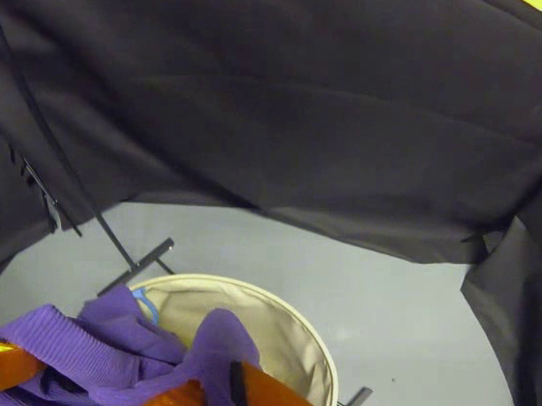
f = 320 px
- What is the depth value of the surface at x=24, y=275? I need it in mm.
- About 899 millimeters.
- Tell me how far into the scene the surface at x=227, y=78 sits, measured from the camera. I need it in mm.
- Depth: 670 millimeters.
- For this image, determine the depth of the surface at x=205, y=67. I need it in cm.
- 66.0 centimeters, roughly.
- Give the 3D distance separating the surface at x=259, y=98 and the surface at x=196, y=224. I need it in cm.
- 55.2 centimeters or so.
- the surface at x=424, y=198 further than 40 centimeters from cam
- yes
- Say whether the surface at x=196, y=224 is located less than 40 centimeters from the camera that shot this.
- no
